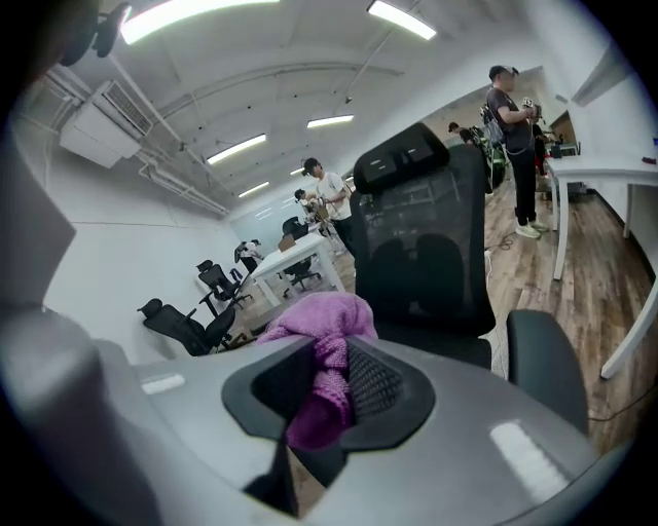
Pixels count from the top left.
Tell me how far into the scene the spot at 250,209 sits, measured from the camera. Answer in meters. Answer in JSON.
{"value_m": 5.222}
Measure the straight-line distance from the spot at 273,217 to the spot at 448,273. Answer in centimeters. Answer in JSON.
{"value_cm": 556.2}
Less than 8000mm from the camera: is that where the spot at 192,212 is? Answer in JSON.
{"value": true}
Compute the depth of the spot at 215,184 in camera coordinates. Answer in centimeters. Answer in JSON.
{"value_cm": 409.7}
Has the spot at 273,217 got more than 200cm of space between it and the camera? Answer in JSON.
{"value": true}
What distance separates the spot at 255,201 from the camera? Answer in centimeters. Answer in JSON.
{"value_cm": 519.8}
